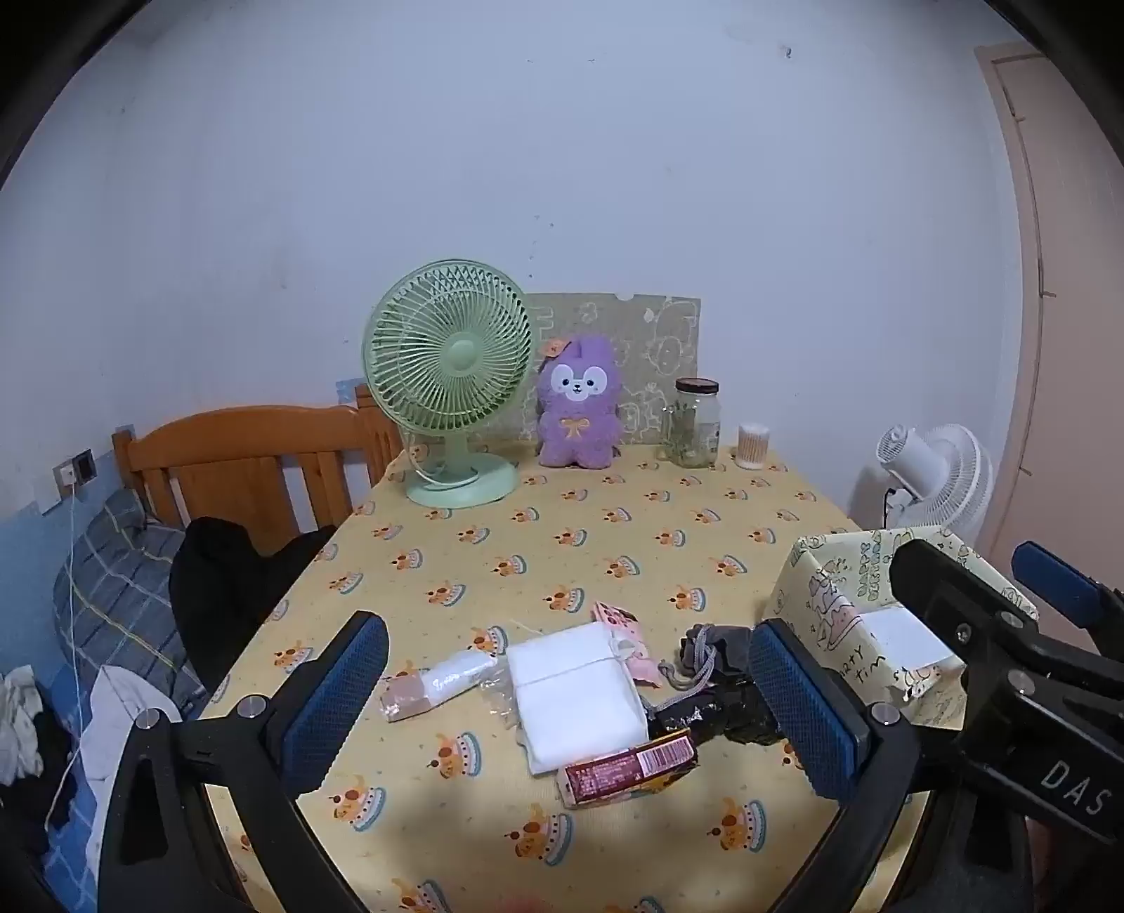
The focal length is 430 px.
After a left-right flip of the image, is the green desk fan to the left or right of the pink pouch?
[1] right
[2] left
1
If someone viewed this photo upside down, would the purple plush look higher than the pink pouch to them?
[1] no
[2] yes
1
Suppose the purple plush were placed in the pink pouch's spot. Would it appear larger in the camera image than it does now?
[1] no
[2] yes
2
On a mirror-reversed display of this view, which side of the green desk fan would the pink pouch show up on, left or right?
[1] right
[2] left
2
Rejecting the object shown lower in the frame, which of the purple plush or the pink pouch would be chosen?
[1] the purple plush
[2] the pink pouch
1
